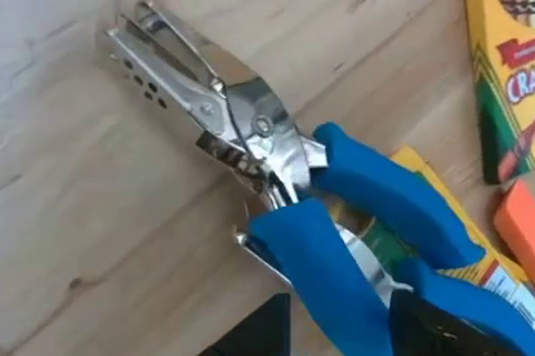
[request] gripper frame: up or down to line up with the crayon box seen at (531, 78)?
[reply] Up.
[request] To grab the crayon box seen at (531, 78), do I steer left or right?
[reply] Right.
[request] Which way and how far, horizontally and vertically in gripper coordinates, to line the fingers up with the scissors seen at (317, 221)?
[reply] Left by 0.7 cm and up by 2.1 cm.
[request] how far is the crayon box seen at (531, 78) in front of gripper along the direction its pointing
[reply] 9.6 cm.
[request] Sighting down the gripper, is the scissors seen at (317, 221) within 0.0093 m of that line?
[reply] No.
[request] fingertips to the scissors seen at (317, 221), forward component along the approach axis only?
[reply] 1.0 cm.
